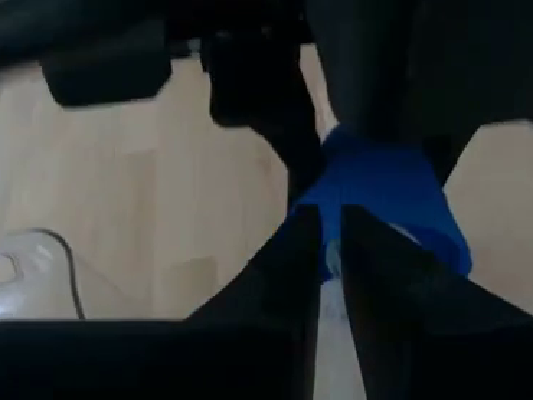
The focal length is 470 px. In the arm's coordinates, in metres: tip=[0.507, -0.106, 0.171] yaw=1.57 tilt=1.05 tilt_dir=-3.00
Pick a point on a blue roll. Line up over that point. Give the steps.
Blue roll: at (392, 202)
Spot straight below the gripper: (386, 384)
Gap right in the image ≈ 0.016 m
Gap up in the image ≈ 0.017 m
Image right, in the arm's axes = (cos(yaw), sin(yaw)) = (cos(1.57), sin(1.57)) = (0.001, 1.000)
Image up, in the arm's axes = (-sin(yaw), cos(yaw)) = (-1.000, 0.001)
Move = gap right · image right + gap up · image up = 0.016 · (0.001, 1.000) + 0.017 · (-1.000, 0.001) = (-0.017, 0.016) m
Target = tip + move = (0.507, -0.106) + (-0.017, 0.016) = (0.490, -0.090) m
Length of the move = √((-0.017)² + 0.016²) = 0.023 m
Already lined up (within 0.02 m)? 0.023 ≥ 0.02, so no
